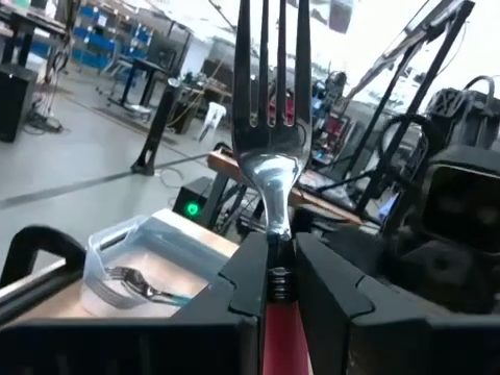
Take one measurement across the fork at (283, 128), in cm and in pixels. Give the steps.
Real span ≈ 2.9 cm
Opposite edges: (232, 128), (311, 128)
Apparent span = 311 − 232 = 79 px
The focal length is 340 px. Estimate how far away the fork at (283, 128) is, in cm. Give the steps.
Distance = focal length × real span / apparent span = 340 × 2.9 / 79 = 12.5 cm
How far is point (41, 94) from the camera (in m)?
4.22
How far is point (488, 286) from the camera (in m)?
0.17
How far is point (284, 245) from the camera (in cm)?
9.9
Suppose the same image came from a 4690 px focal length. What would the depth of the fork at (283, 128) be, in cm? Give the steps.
Distance = focal length × real span / apparent span = 4690 × 2.9 / 79 = 172.2 cm
